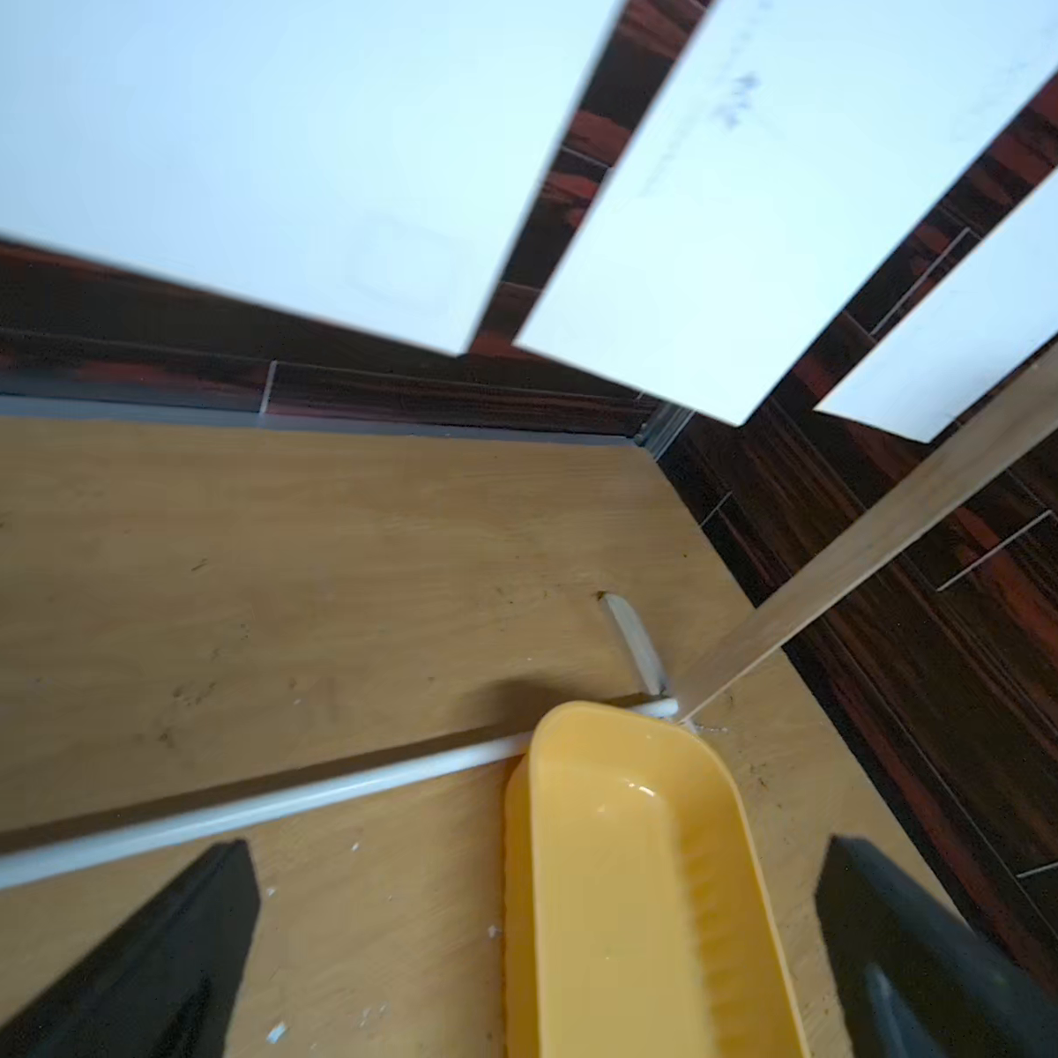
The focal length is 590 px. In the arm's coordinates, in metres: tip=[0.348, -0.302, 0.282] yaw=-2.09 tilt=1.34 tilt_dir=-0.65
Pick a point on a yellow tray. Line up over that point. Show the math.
Yellow tray: at (643, 945)
Spot straight below the gripper: below the picture
Error right in the picture ≈ 0.217 m
Error up in the picture ≈ 0.079 m
Picture right, in the arm's axes = (cos(yaw), sin(yaw)) = (cos(-2.09), sin(-2.09)) = (-0.496, -0.868)
Picture up, in the arm's axes = (-sin(yaw), cos(yaw)) = (0.868, -0.496)
Move = error right · picture right + error up · picture up = 0.217 · (-0.496, -0.868) + 0.079 · (0.868, -0.496) = (-0.039, -0.228) m
Target = tip + move = (0.348, -0.302) + (-0.039, -0.228) = (0.309, -0.530) m
Length of the move = √((-0.039)² + (-0.228)²) = 0.231 m
Lined up to begin with (within 0.02 m)? 0.231 ≥ 0.02, so no
